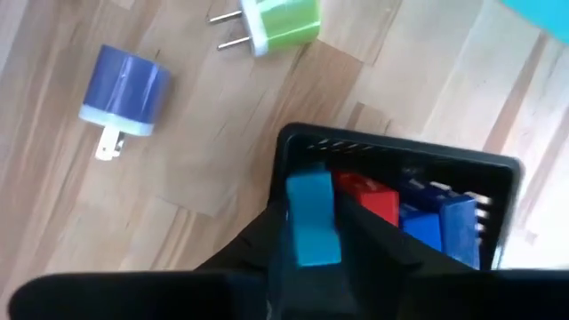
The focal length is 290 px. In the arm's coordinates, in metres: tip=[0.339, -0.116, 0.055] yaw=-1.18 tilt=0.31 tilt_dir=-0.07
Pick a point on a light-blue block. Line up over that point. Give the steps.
Light-blue block: pixel (308, 185)
Spot straight below the gripper: (318, 208)
Offset right in the image ≈ -0.006 m
Offset up in the image ≈ 0.010 m
Image right, in the arm's axes = (cos(yaw), sin(yaw)) = (cos(-1.18), sin(-1.18)) = (0.381, -0.925)
Image up, in the arm's axes = (-sin(yaw), cos(yaw)) = (0.925, 0.381)
Move = offset right × image right + offset up × image up = -0.006 × (0.381, -0.925) + 0.010 × (0.925, 0.381) = (0.007, 0.009) m
Goal = tip + move = (0.339, -0.116) + (0.007, 0.009) = (0.346, -0.107) m
Length of the move = √(0.007² + 0.009²) = 0.011 m
Lined up to begin with (within 0.02 m)? 0.011 < 0.02, so yes
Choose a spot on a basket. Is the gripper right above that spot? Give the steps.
Basket: pixel (481, 174)
Spot straight below the gripper: (318, 208)
Offset right in the image ≈ 0.082 m
Offset up in the image ≈ 0.010 m
Image right, in the arm's axes = (cos(yaw), sin(yaw)) = (cos(-1.18), sin(-1.18)) = (0.381, -0.925)
Image up, in the arm's axes = (-sin(yaw), cos(yaw)) = (0.925, 0.381)
Move = offset right × image right + offset up × image up = 0.082 × (0.381, -0.925) + 0.010 × (0.925, 0.381) = (0.040, -0.072) m
Goal = tip + move = (0.339, -0.116) + (0.040, -0.072) = (0.379, -0.188) m
Length of the move = √(0.040² + (-0.072)²) = 0.082 m
Lined up (within 0.02 m)? 0.082 ≥ 0.02, so no
